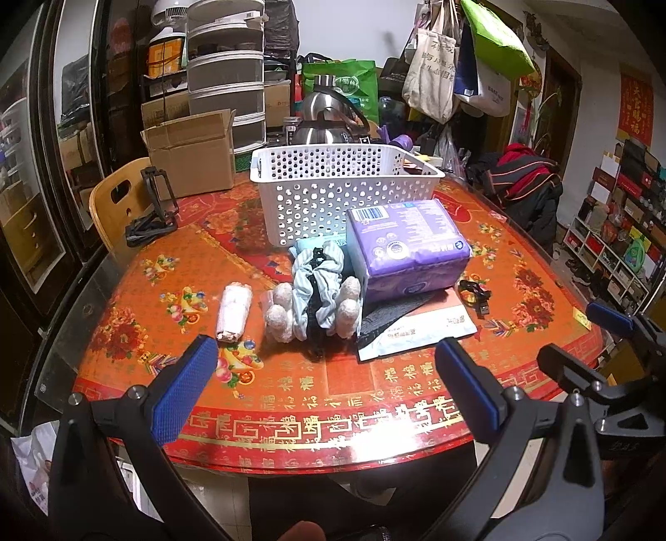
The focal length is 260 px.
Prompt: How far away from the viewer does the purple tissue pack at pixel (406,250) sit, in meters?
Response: 0.241 m

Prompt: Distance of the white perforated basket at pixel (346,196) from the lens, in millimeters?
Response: 350 mm

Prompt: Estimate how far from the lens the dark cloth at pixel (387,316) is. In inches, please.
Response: 10.5 in

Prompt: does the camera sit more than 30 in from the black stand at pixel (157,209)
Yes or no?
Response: No

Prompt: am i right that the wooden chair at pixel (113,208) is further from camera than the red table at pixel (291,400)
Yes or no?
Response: Yes

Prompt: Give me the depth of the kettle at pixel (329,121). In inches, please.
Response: 22.0 in

